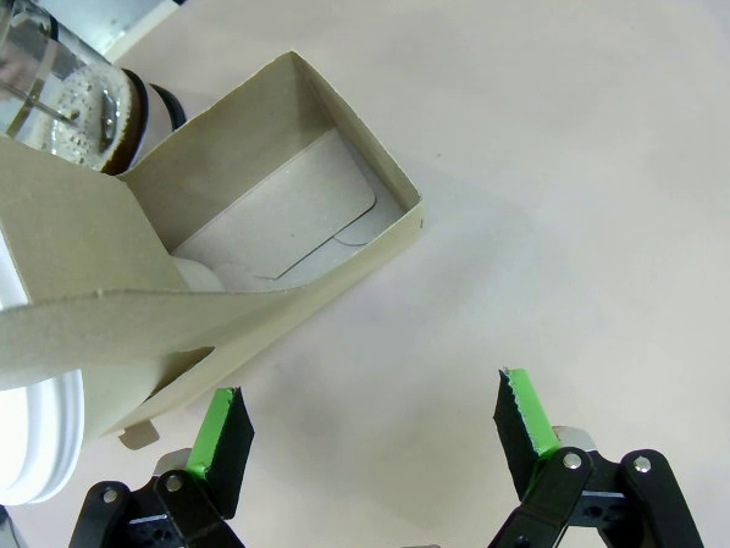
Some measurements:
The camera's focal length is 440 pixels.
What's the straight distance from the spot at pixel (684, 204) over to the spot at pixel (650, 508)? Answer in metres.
0.219 m

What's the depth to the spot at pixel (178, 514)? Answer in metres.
0.079 m

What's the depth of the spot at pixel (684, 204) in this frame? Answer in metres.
0.218 m

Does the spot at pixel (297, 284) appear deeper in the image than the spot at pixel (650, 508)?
yes

